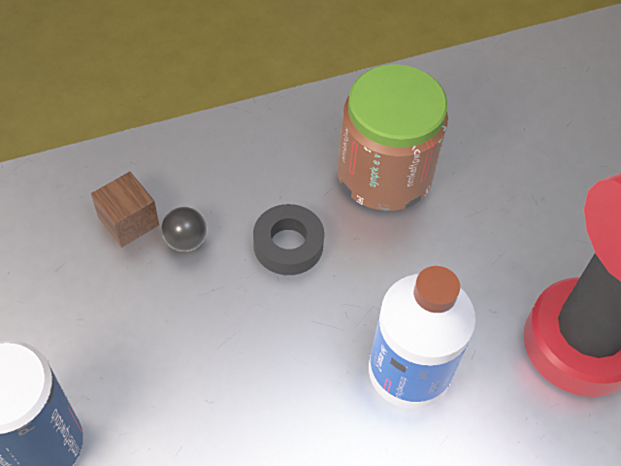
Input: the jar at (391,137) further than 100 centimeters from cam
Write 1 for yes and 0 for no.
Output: 0
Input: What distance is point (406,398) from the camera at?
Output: Roughly 67.3 centimeters.
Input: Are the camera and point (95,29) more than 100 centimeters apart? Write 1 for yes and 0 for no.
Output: 1
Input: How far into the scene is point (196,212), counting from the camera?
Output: Roughly 74.1 centimeters.
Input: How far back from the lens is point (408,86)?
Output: Roughly 73.1 centimeters.
